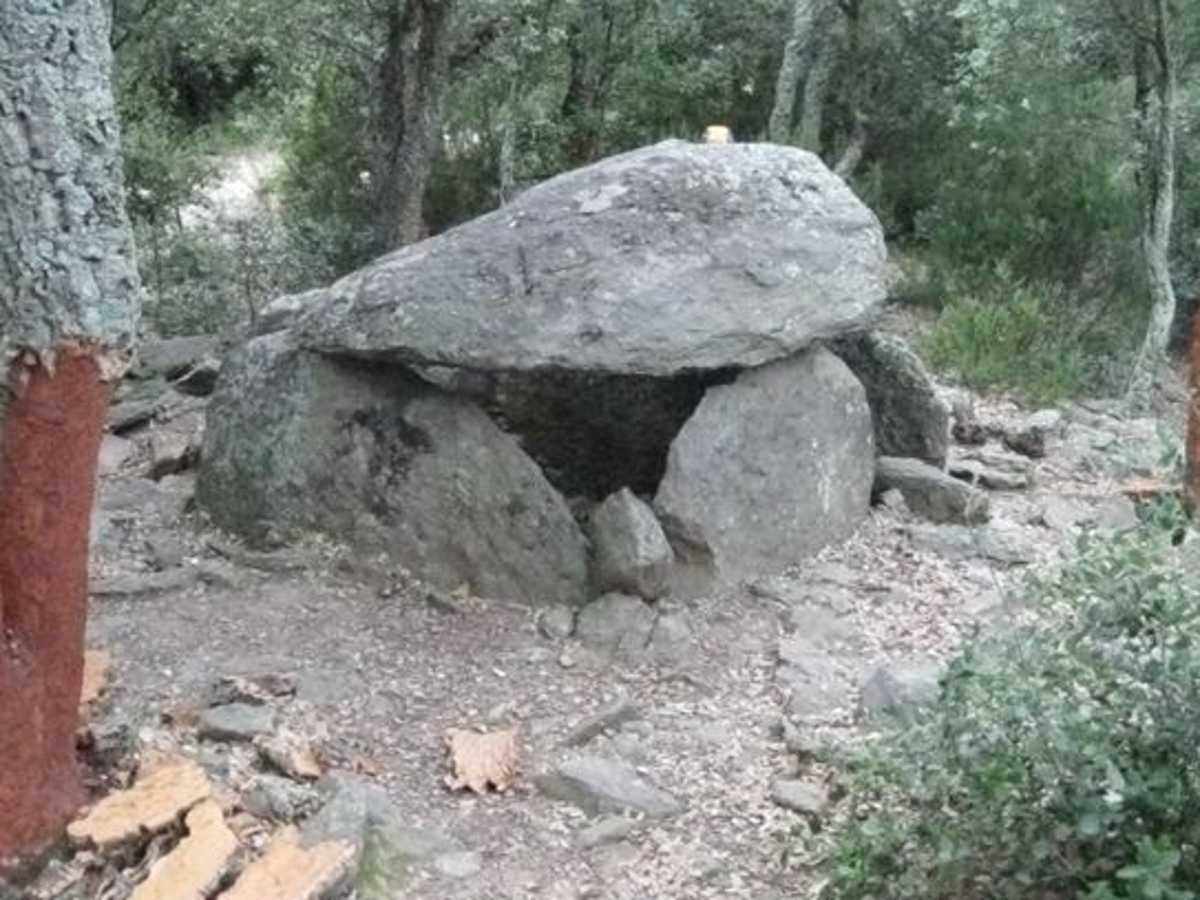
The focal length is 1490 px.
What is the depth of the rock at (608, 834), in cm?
432.0
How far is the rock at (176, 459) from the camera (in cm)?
705.9
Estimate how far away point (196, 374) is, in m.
8.438
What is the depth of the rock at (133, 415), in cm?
784.8
